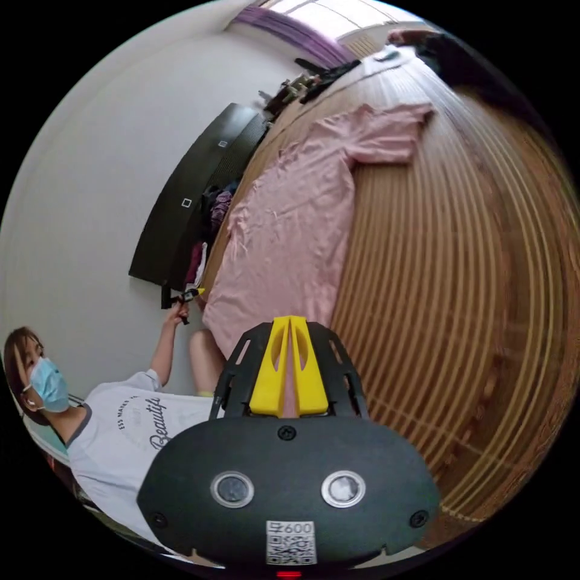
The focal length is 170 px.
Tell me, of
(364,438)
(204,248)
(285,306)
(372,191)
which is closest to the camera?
(364,438)

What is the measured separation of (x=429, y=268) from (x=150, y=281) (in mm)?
2107

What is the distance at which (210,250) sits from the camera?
137.5 cm

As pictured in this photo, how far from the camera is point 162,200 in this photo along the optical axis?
55.32 inches

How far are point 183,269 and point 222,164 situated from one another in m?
1.370

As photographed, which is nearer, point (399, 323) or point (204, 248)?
point (399, 323)

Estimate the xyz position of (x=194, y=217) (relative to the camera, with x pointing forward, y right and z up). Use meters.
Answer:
(1.578, -1.043, 0.881)

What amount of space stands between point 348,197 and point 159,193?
2.171 m

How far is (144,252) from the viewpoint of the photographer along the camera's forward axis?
138.9 cm

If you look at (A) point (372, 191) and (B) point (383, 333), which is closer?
(B) point (383, 333)

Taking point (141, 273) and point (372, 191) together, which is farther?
point (141, 273)

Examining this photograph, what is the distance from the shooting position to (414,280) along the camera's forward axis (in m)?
0.184

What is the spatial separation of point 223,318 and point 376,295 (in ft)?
1.889

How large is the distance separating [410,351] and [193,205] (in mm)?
2147

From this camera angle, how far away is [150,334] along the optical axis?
1505 mm

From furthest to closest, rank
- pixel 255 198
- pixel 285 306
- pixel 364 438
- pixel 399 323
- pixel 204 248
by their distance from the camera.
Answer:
pixel 204 248 → pixel 255 198 → pixel 285 306 → pixel 399 323 → pixel 364 438

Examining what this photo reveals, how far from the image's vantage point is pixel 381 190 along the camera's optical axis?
0.250 meters

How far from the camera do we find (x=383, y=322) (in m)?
0.206

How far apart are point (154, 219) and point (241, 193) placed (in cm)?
116.2

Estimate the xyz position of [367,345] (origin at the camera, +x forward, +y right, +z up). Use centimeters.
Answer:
(21.3, 10.7, -6.6)

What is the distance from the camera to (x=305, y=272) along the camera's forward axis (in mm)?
351

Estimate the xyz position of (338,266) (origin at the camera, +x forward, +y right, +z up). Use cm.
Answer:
(28.8, 8.4, 5.5)

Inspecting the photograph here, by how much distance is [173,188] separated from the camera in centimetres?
143.4
